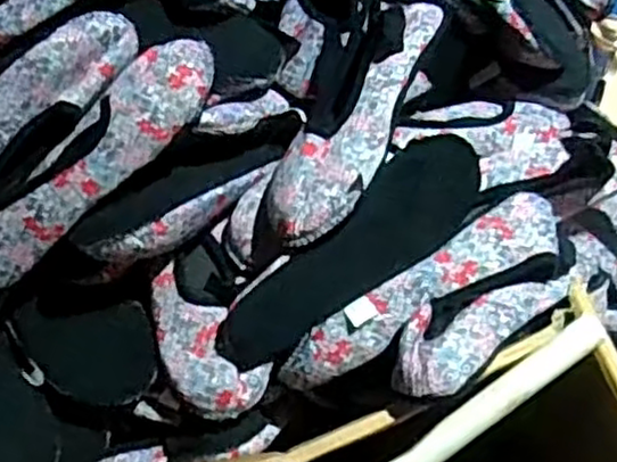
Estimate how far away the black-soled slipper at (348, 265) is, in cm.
67.5
